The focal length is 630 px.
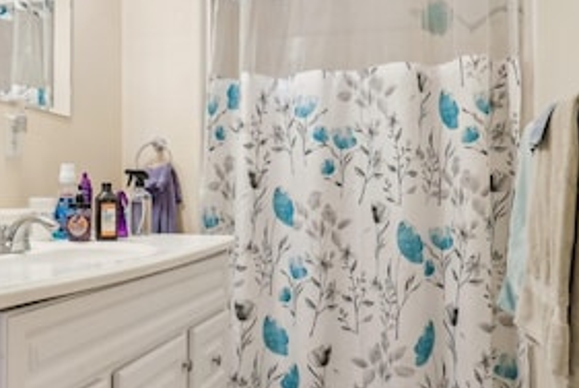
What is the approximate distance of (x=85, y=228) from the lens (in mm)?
1747

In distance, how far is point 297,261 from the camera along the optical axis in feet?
7.43

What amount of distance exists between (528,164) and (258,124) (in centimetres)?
100

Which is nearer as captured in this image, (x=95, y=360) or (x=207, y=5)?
(x=95, y=360)

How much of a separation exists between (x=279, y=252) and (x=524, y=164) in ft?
3.09

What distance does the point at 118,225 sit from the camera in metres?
1.88

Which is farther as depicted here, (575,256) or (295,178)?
(295,178)

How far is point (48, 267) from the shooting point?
1142mm

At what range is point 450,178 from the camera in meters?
2.20

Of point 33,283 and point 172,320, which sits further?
point 172,320

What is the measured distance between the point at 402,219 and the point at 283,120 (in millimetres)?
553

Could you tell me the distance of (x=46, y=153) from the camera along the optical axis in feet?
6.01

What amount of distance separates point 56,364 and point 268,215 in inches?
53.6

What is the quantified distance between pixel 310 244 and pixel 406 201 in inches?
14.4

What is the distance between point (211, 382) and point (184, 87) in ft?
3.58

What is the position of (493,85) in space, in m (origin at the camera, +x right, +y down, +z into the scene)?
(0.68, -0.37, 2.23)

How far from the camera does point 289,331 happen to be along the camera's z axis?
7.47ft

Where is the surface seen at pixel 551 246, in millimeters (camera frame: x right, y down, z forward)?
(523, 108, 1336)

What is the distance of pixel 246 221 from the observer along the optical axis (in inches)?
89.0

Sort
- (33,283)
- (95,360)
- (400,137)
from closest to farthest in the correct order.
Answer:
1. (33,283)
2. (95,360)
3. (400,137)

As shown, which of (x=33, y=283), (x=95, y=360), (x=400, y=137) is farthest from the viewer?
(x=400, y=137)

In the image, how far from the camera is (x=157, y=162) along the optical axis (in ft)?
7.52

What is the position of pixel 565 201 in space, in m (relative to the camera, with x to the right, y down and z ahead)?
(0.52, 0.02, 1.27)
